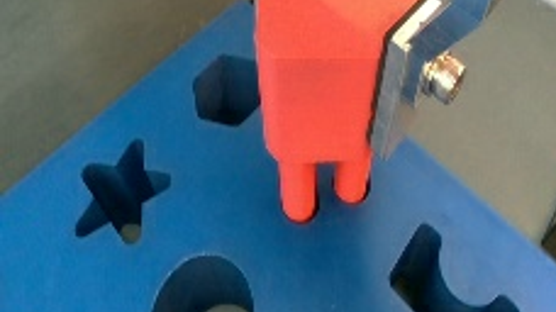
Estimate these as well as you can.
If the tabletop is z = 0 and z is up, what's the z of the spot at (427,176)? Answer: Its height is 4.9 cm.
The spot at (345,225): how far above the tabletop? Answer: Its height is 4.9 cm.
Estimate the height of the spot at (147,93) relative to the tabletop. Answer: Its height is 4.8 cm.
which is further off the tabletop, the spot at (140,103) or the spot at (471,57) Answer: It's the spot at (140,103).
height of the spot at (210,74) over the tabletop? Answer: It's 4.3 cm up.
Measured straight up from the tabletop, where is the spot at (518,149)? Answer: Its height is 0.0 cm.
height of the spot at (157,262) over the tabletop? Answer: It's 4.8 cm up.
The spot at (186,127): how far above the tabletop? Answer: It's 4.8 cm up.
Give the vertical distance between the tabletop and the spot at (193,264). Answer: It's 4.4 cm up.
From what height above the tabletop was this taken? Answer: The camera is at 20.7 cm.
